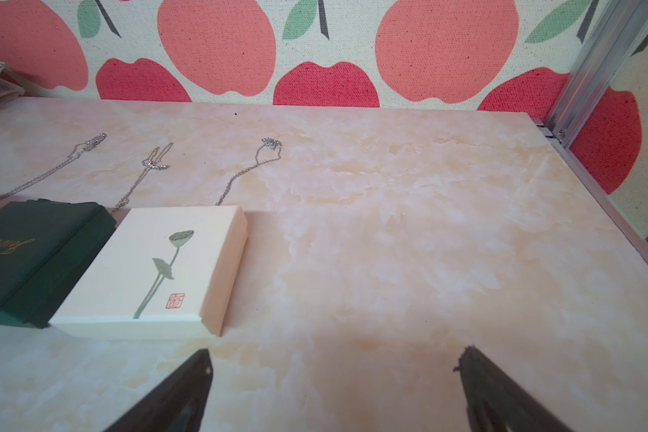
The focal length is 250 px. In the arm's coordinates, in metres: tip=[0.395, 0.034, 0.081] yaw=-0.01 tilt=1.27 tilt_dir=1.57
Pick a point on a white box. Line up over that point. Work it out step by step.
White box: at (154, 286)
Going straight down, the gripper lands at: (336, 411)
Offset right in the picture ≈ -0.114 m
Offset up in the picture ≈ 0.052 m
Picture right, in the arm's axes = (cos(yaw), sin(yaw)) = (cos(-0.01), sin(-0.01)) = (1.000, -0.010)
Picture up, in the arm's axes = (-sin(yaw), cos(yaw)) = (0.010, 1.000)
Move = offset right · picture right + offset up · picture up = -0.114 · (1.000, -0.010) + 0.052 · (0.010, 1.000) = (-0.113, 0.053) m
Goal = tip + move = (0.395, 0.034) + (-0.113, 0.053) = (0.282, 0.087) m
Distance to move = √((-0.113)² + 0.053²) = 0.125 m
Lined up before moving (within 0.02 m)? 0.125 ≥ 0.02, so no
